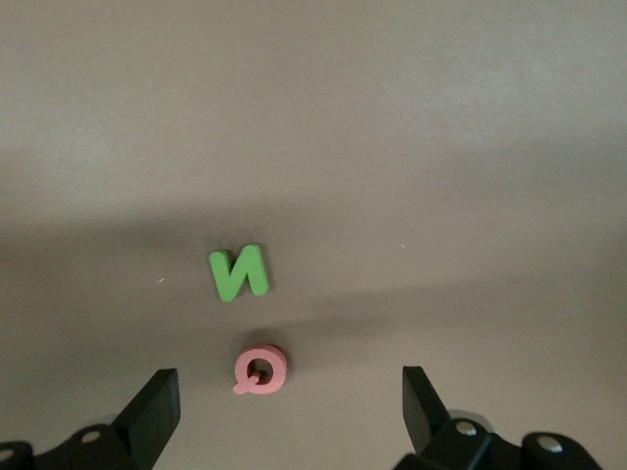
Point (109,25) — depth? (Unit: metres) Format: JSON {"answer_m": 0.212}
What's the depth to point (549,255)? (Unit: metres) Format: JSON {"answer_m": 0.226}
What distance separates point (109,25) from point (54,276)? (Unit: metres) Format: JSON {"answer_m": 0.157}
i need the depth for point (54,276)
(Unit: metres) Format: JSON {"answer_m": 0.243}
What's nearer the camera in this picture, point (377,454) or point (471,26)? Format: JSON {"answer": "point (471,26)"}
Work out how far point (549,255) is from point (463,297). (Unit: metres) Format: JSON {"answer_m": 0.056}
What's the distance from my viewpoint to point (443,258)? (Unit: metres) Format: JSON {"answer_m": 0.229}
